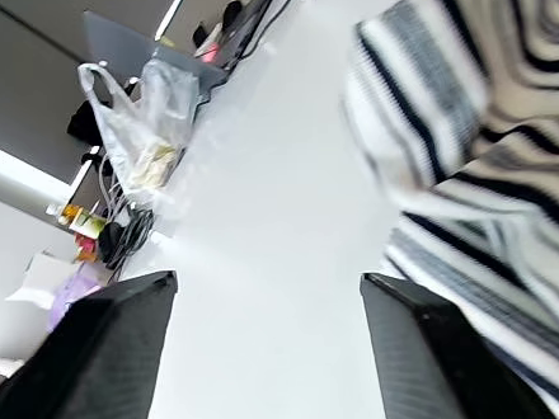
* **range the point at (121, 125) to the point at (397, 234) (centimetres):** 68.1
* **range to the point at (178, 78) (centimetres):** 78.2
* **line length the point at (441, 197) to the point at (385, 150) (centimetres):** 4.9
